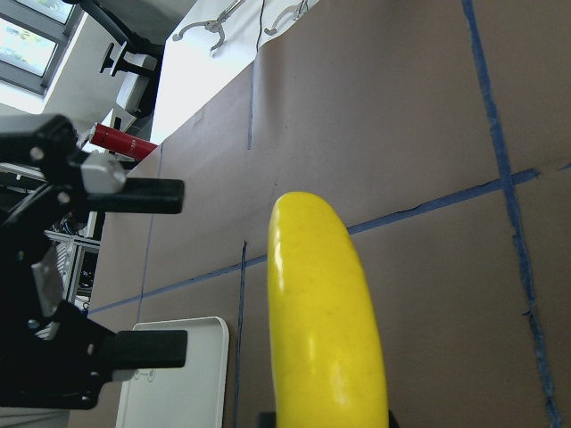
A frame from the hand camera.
Pixel (314,307) has a depth from the camera of 12.7 centimetres.
From the lens, pixel (512,401) is about 31.2 centimetres away.
Of pixel (515,405) and pixel (372,196), the more distant from the viewpoint is pixel (372,196).
In the real scene, pixel (512,401) and pixel (372,196) are separated by 23.9 centimetres, point to point.
